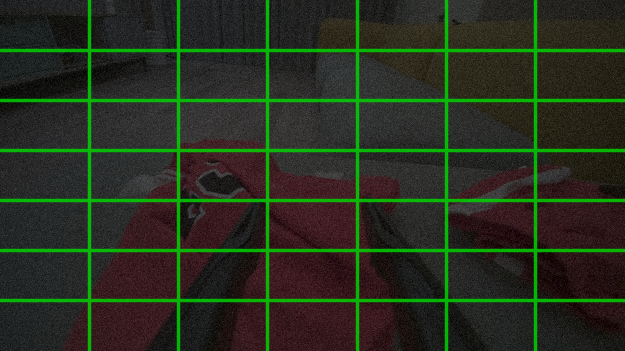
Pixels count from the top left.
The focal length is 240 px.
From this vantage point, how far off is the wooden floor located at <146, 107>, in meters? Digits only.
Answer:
1.49
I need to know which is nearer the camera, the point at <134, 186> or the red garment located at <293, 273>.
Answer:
red garment located at <293, 273>
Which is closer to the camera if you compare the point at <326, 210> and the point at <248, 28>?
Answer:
point at <326, 210>
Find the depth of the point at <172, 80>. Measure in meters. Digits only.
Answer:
2.12
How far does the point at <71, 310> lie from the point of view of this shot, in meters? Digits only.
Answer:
0.13
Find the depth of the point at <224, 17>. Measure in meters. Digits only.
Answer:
2.93
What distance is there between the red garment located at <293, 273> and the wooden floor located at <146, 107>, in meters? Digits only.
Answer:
1.80
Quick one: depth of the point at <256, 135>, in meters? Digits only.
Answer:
1.29
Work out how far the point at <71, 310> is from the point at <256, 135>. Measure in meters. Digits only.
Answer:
1.22
